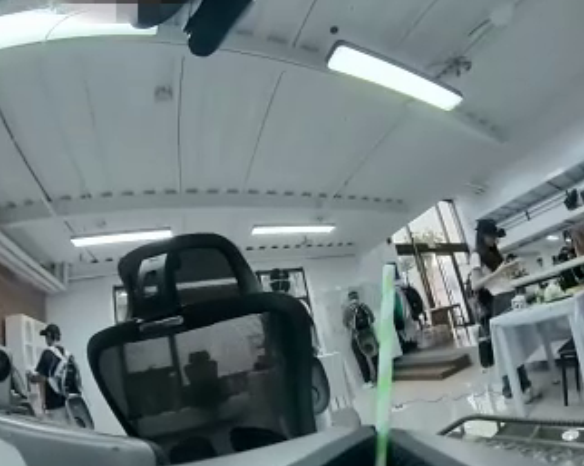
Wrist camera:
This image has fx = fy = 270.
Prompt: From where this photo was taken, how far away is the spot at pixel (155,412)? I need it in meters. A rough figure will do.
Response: It's about 0.49 m away.

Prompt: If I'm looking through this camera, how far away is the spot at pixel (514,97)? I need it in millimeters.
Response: Roughly 2049 mm.

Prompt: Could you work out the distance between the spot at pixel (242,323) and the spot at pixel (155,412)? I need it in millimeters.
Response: 271 mm

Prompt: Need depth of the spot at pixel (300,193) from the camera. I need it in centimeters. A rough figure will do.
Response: Around 345 cm.

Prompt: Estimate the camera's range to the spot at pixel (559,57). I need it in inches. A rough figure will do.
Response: Its depth is about 60 in.

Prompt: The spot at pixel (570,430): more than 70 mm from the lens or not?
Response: Yes

